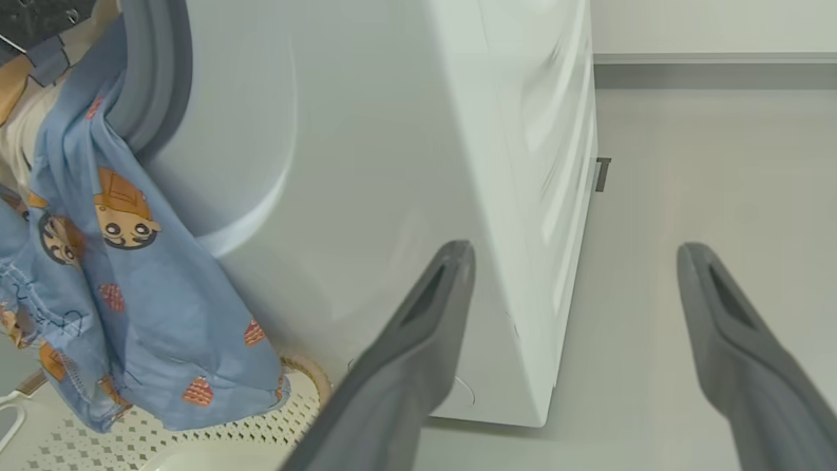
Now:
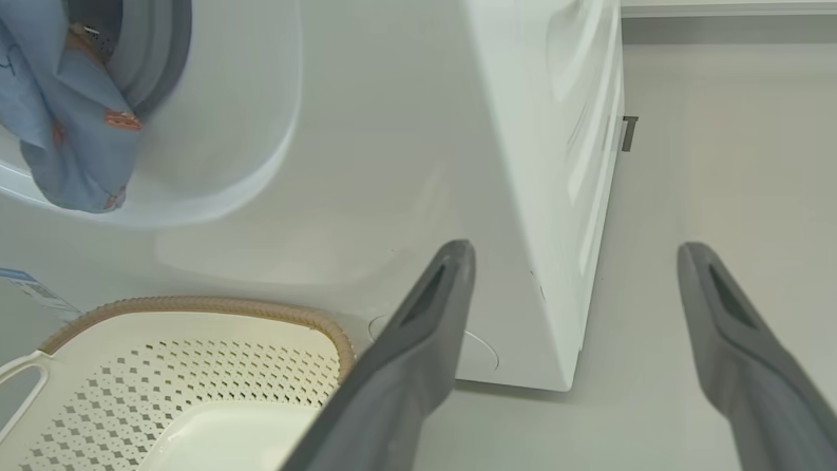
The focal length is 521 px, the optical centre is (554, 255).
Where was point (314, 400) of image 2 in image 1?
[290, 439]
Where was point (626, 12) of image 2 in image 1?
[599, 58]
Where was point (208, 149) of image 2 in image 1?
[198, 196]
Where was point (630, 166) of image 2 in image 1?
[604, 206]
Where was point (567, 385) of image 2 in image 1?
[541, 421]
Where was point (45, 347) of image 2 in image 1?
[23, 388]
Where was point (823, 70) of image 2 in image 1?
[785, 115]
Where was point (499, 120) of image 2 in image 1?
[478, 175]
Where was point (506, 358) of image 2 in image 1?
[483, 395]
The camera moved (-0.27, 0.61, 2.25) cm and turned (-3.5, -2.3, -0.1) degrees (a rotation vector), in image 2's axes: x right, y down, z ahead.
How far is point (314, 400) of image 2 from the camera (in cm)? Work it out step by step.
In image 1: (290, 439)
Lens distortion: small
Without the rotation = (290, 439) rotated by (3.5, 2.3, 0.1) degrees = (320, 400)
Shift in x = 320 - 314 = 6 px, too small to triangulate
Estimated depth ≈ 49.9 cm
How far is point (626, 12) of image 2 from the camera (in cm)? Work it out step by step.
In image 1: (599, 58)
Lens distortion: small
Without the rotation = (599, 58) rotated by (3.5, 2.3, 0.1) degrees = (622, 20)
Shift in y = 20 - 12 = 8 px, too small to triangulate
Estimated depth ≈ 91.6 cm
